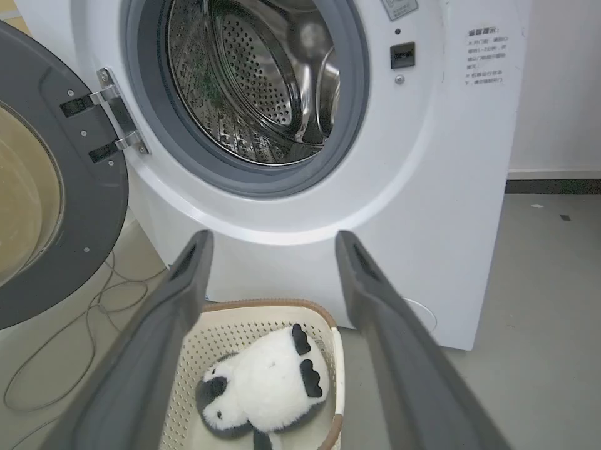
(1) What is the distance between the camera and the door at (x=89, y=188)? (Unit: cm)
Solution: 44.3 centimetres
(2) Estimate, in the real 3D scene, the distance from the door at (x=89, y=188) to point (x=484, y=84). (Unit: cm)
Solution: 52.2 centimetres
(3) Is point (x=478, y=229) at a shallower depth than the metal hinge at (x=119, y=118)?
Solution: yes
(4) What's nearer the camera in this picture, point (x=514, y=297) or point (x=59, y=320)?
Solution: point (x=514, y=297)
